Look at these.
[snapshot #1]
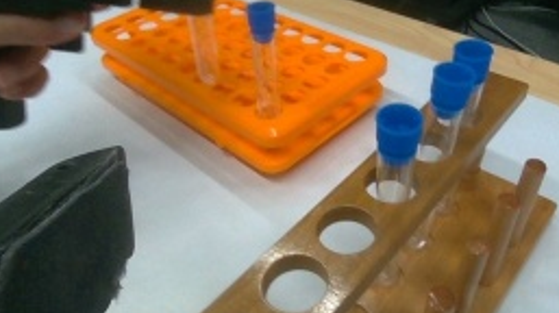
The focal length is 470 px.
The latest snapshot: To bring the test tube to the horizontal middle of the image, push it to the left.
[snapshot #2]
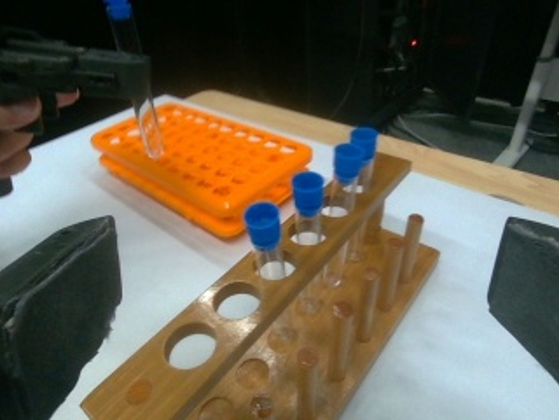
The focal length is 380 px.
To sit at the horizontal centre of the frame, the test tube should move right.
